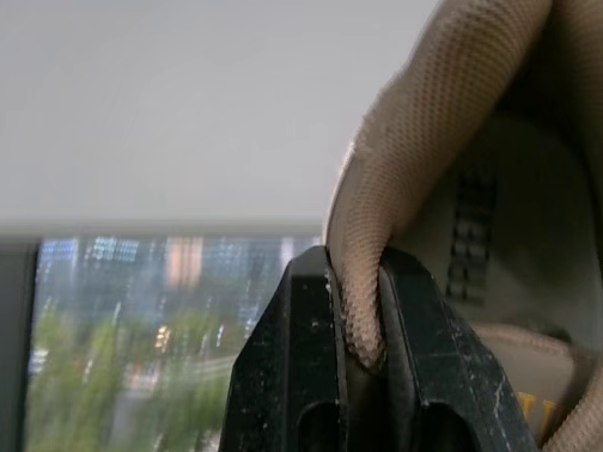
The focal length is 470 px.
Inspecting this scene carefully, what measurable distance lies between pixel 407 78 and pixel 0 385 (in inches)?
38.38

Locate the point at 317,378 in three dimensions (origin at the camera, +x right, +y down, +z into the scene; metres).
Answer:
(0.002, 0.020, 0.062)

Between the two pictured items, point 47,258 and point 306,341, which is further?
point 47,258

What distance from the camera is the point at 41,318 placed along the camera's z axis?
33.40 inches

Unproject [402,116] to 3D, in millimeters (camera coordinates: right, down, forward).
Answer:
(16, -18, 77)

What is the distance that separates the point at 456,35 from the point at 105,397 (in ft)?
3.000

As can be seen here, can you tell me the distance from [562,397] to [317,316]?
0.145 ft

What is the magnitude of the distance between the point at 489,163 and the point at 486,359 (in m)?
0.052

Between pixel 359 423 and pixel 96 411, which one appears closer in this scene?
pixel 359 423

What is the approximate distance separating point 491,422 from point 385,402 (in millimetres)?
19

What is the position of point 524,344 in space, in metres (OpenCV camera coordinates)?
(0.041, 0.022, 0.086)

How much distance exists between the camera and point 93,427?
2.740 ft

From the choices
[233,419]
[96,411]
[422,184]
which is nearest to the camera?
[233,419]

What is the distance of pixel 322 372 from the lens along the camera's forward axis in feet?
0.207

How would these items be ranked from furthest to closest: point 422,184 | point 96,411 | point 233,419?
point 96,411 > point 422,184 > point 233,419

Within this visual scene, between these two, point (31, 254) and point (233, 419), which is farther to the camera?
point (31, 254)

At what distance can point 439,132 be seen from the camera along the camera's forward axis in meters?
0.076

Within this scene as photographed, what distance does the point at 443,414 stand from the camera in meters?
0.060

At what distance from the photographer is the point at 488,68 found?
0.072 m

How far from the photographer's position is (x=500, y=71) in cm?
7.3

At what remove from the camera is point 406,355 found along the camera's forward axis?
0.218 feet

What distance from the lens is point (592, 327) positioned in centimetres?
9.6

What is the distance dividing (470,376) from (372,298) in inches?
0.80
